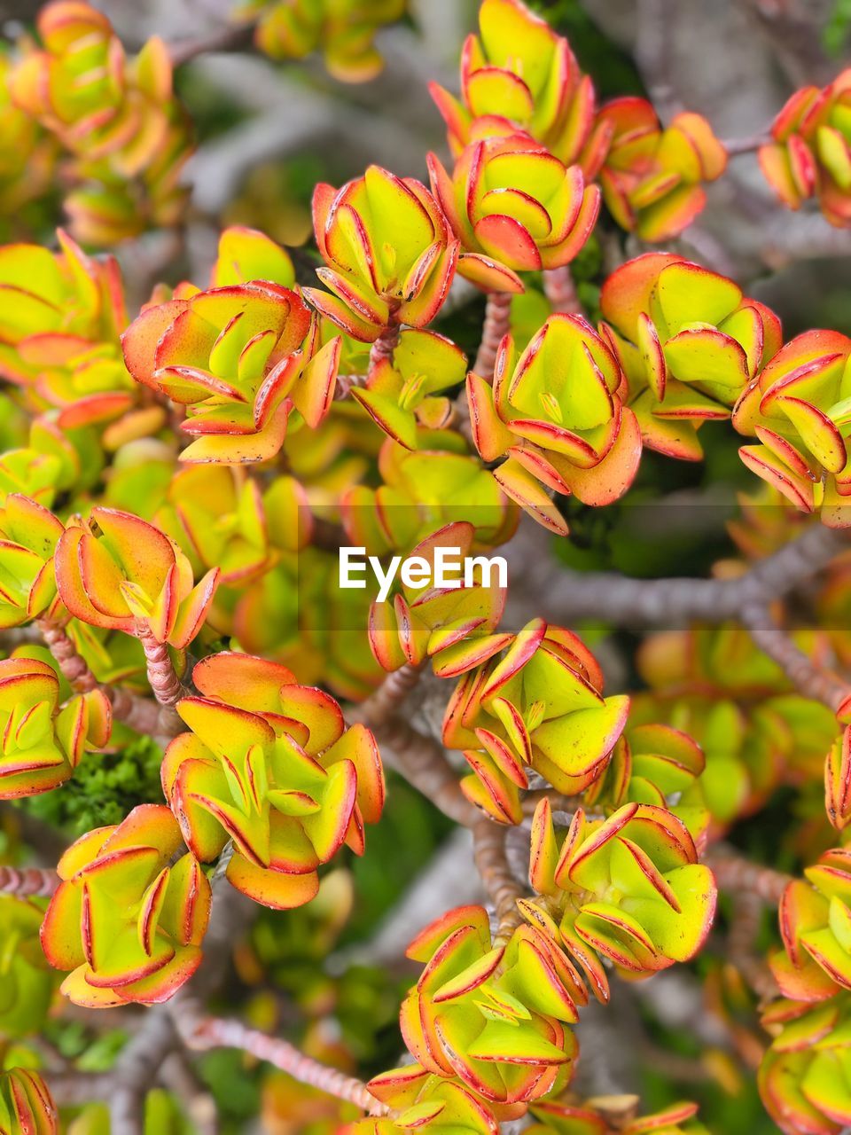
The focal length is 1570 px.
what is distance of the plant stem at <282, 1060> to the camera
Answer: 53.4 centimetres
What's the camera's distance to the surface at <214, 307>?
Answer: 47.7 centimetres
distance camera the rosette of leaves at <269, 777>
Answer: 47.5 centimetres
